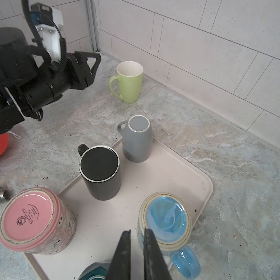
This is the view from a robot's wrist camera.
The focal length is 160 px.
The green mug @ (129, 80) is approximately 3.6 inches in width.
